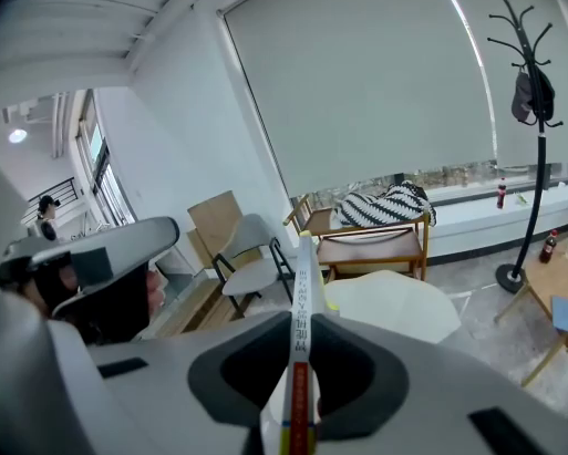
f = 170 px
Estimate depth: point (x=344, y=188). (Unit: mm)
Maybe 1397 millimetres.
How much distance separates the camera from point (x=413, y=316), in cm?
Looks like 51.9 centimetres.
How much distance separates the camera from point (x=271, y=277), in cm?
About 106.3 centimetres.
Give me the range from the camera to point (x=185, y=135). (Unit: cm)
129.6 centimetres from the camera.
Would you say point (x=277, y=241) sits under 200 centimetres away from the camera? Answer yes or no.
Yes.
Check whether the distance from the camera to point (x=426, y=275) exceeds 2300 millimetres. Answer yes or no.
No.
